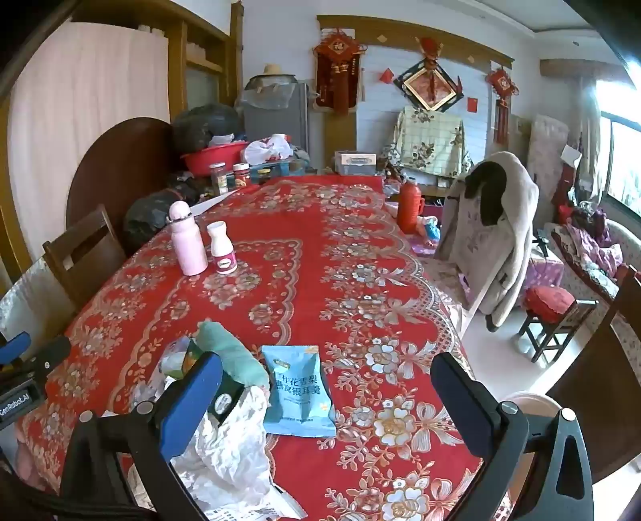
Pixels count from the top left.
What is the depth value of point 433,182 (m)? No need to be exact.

about 2.72 meters

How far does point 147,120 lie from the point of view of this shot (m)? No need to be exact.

about 1.02 meters

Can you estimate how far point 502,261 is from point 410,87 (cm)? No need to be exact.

about 265 centimeters

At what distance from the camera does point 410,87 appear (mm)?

about 2052 millimeters

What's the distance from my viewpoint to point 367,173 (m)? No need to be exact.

about 0.91 meters

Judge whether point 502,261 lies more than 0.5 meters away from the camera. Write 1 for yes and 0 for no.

1

